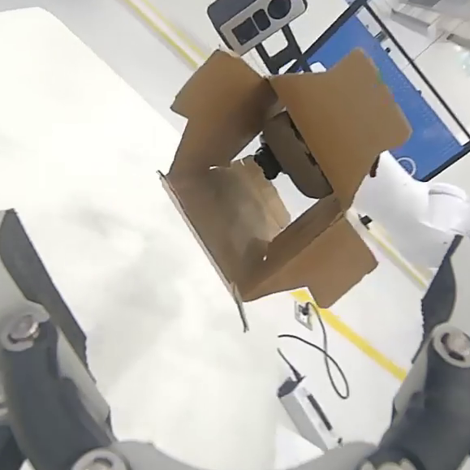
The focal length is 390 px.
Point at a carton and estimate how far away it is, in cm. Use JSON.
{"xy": [347, 117], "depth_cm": 15.4}
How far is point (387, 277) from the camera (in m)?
3.217
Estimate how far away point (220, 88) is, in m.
0.174
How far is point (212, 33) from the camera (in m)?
2.878
